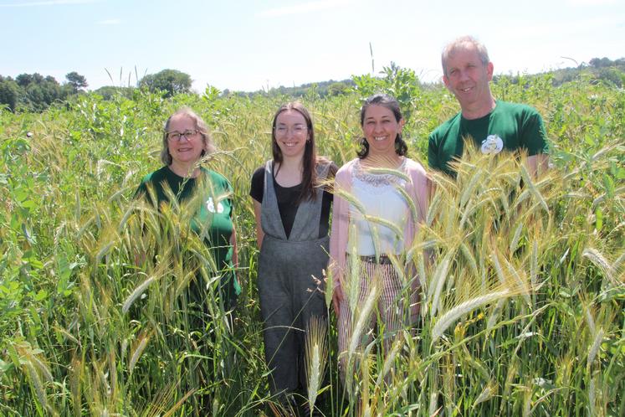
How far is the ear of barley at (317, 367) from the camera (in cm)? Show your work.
Opposite edges: (315, 316), (312, 416)
True span ≈ 26.4 cm
Span in pixels = √((315 − 312)² + (416 − 316)²) = 100 px
Focal length ≈ 470 px
Distance = focal length × true span ÷ span in pixels = 470 × 26.4 ÷ 100 = 124.1 cm
